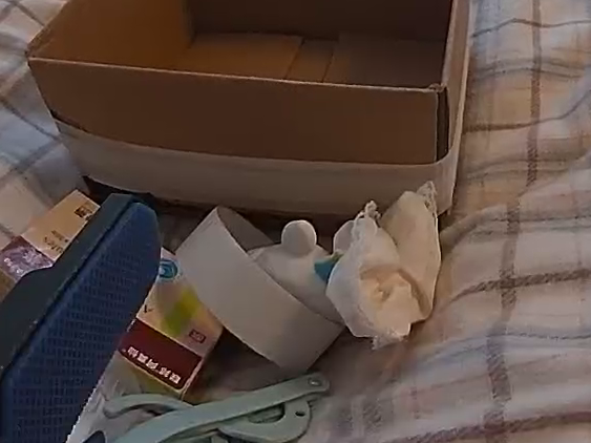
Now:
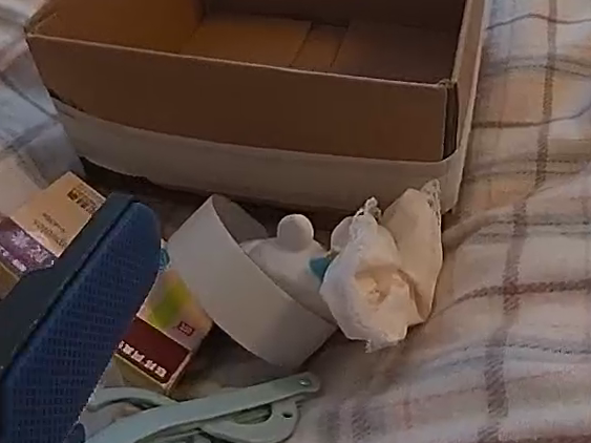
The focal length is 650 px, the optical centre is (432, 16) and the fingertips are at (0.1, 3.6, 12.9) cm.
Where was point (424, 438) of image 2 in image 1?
[433, 424]
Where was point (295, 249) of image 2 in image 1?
[299, 254]
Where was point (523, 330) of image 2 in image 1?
[521, 319]
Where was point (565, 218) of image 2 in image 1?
[556, 214]
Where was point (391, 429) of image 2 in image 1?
[400, 419]
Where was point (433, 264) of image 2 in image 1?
[431, 262]
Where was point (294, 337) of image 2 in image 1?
[302, 340]
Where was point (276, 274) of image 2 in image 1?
[283, 278]
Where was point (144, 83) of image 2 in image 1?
[145, 100]
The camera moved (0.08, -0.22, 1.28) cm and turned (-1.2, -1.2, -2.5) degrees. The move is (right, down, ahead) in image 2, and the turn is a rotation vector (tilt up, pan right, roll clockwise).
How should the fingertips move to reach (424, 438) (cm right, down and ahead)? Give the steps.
Match in image 1: (433, 424)
Lens distortion: too large to triangulate
Estimated depth ~ 16.7 cm
Right of the camera ~ -0.2 cm
Down from the camera ~ 12.8 cm
Offset = (right, down, depth) - fingertips = (-0.2, 12.8, 16.7) - (0.1, 3.6, 12.9) = (-0.3, 9.2, 3.8) cm
Would closing now pinch that exact spot? no
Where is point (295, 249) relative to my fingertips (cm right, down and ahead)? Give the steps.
Match in image 1: (299, 254)
Lens distortion: significant, but it mostly cancels in the depth
Without the rotation = (299, 254) rotated by (1.2, 1.2, 2.5) degrees = (304, 232)
Disparity in y = 232 - 249 = -17 px
Pixels from centre = 232 - 16 = 216 px
Depth = (focal length * move down - pixels from centre * move ahead) / disparity = (650 * (-0.22) - 216 * 1.28) / (-17) = (-143 - 276.48) / (-17) = -419.48 / (-17) = 24.7 cm
Right of the camera ~ -5.5 cm
Down from the camera ~ 9.4 cm
Offset = (right, down, depth) - fingertips = (-5.5, 9.4, 24.7) - (0.1, 3.6, 12.9) = (-5.6, 5.8, 11.8) cm
Would closing now pinch that exact spot? no
